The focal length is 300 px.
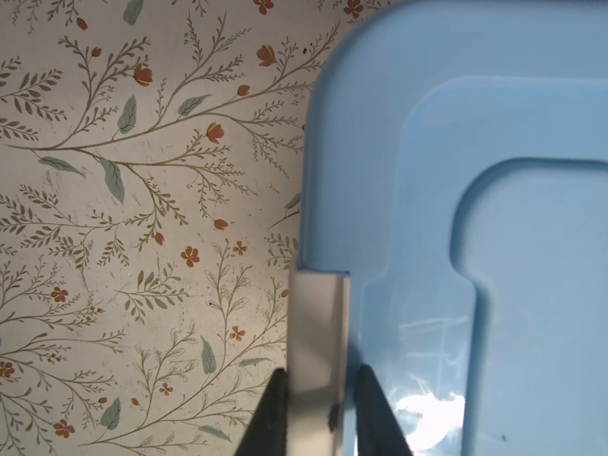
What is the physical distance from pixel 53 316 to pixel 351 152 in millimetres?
342

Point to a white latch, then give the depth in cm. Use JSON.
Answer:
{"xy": [317, 317], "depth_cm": 8.9}

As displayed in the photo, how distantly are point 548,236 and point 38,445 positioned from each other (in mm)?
452

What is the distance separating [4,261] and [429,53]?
38.3cm

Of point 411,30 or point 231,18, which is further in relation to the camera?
point 231,18

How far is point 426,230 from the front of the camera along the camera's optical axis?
90 mm

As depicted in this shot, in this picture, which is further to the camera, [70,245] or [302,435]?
[70,245]

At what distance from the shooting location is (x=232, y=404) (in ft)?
0.98

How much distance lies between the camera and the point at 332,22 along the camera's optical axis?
242 millimetres

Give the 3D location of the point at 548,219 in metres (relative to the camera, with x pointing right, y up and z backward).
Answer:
(0.075, 0.002, -0.088)

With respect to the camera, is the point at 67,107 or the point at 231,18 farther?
the point at 67,107

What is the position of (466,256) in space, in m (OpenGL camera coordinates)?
(0.050, -0.008, -0.090)

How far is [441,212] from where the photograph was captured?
0.291 ft

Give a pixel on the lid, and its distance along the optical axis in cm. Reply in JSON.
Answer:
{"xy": [564, 224], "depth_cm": 8.8}

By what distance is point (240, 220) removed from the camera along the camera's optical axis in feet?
0.89

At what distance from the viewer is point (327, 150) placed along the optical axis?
83mm

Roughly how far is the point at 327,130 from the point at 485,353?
0.270 ft

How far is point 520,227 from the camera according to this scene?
88 millimetres

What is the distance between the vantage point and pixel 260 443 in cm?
6.8
